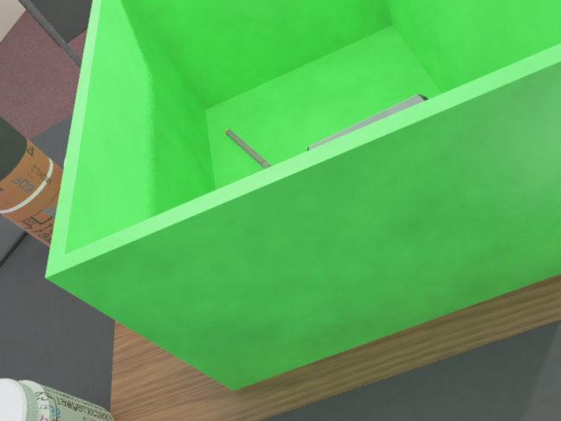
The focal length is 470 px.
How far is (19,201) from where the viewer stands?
0.478 metres

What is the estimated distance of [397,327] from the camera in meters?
0.377

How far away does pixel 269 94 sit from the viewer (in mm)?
619

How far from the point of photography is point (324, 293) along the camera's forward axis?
0.312m

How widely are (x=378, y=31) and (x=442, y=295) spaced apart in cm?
39.8

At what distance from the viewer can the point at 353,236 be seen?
0.269m

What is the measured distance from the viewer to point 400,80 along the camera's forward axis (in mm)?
542

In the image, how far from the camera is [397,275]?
0.313m

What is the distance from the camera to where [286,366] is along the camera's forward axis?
0.392 meters

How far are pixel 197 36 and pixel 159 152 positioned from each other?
21.3 centimetres

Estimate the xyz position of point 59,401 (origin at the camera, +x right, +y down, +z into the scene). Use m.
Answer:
(-0.175, 0.151, 0.378)

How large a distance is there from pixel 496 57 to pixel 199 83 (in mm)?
400

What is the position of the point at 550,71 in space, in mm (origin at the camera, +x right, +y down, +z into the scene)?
(119, -61, 202)

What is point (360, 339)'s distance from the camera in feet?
1.246

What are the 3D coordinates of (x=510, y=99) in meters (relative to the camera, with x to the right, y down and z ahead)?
(0.106, -0.051, 0.210)
